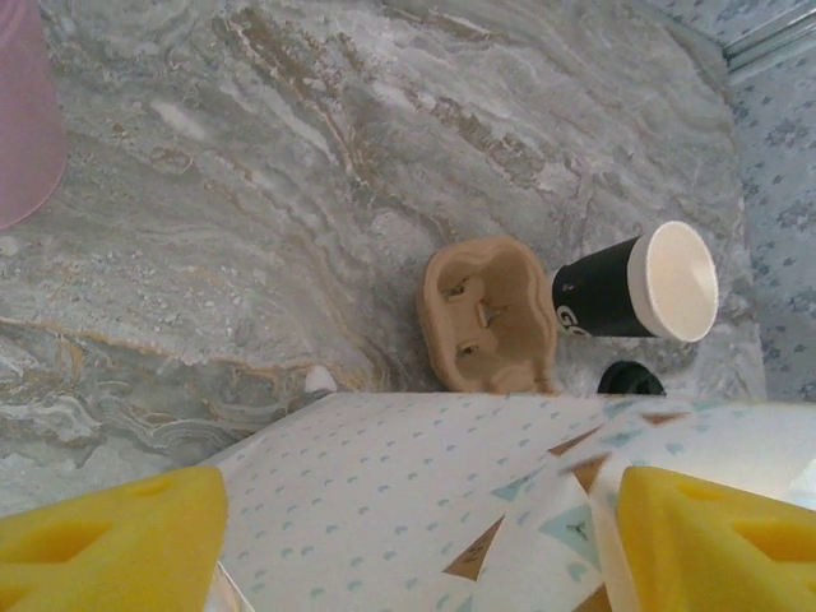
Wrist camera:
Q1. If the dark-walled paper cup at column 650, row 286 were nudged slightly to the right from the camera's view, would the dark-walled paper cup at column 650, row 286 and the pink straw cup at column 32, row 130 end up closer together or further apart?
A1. further apart

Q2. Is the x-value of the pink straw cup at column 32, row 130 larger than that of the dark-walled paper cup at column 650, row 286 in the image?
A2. no

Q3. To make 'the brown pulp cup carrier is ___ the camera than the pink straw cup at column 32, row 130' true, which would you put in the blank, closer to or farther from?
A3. farther from

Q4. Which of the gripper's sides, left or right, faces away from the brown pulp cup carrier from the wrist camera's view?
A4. left

